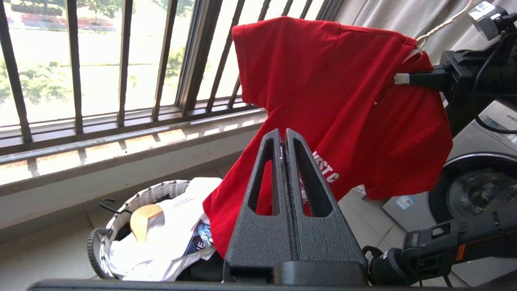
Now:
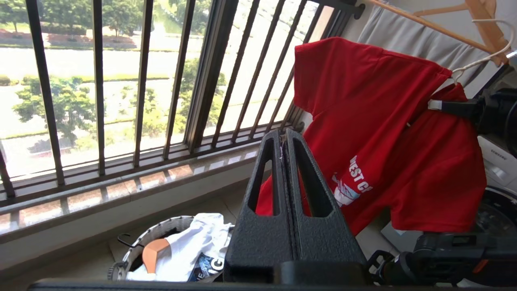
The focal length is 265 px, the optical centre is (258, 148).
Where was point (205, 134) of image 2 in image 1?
[199, 98]
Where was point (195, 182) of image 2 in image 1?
[189, 149]
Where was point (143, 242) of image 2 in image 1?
[131, 208]
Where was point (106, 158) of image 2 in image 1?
[85, 116]
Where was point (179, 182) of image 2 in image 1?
[171, 147]
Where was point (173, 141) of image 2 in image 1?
[162, 103]
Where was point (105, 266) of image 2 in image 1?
[86, 241]
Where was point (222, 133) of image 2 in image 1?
[217, 98]
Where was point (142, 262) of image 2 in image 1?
[130, 230]
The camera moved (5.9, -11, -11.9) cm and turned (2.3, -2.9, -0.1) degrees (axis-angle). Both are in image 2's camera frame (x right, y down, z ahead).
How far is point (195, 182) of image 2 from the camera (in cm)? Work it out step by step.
Same point in image 1: (189, 149)
Lens distortion: small
Corrected for the turn = (189, 149) rotated by (-2.3, 2.9, 0.1) degrees = (203, 159)
Shift in y = 159 - 182 = -23 px
Pixels from centre = 159 - 148 = 11 px
Depth = (focal length * move down - pixels from centre * move ahead) / shift = (265 * (-11) - 11 * (-11.9)) / (-23) = (-2915 - (-130.9)) / (-23) = -2784.1 / (-23) = 121.0 cm
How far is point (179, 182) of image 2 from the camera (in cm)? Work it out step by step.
Same point in image 1: (171, 147)
Lens distortion: small
Corrected for the turn = (171, 147) rotated by (-2.3, 2.9, 0.1) degrees = (186, 157)
Shift in y = 157 - 182 = -25 px
Pixels from centre = 157 - 148 = 9 px
Depth = (focal length * move down - pixels from centre * move ahead) / shift = (265 * (-11) - 9 * (-11.9)) / (-25) = (-2915 - (-107.1)) / (-25) = -2807.9 / (-25) = 112.3 cm
